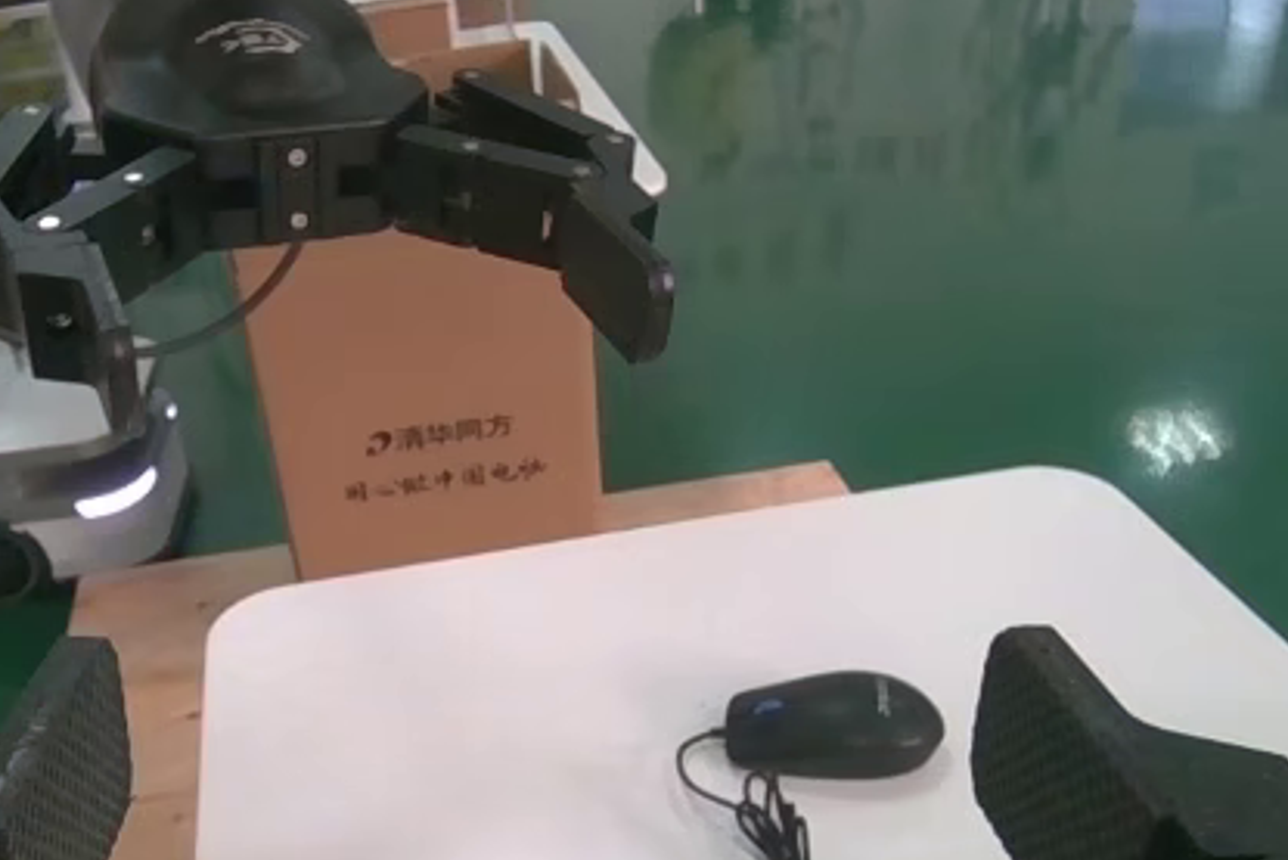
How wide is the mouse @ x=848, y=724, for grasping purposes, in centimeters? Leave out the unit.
5.2
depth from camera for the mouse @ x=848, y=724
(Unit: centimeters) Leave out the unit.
66.9
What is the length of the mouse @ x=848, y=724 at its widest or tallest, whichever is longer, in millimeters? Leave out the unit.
107
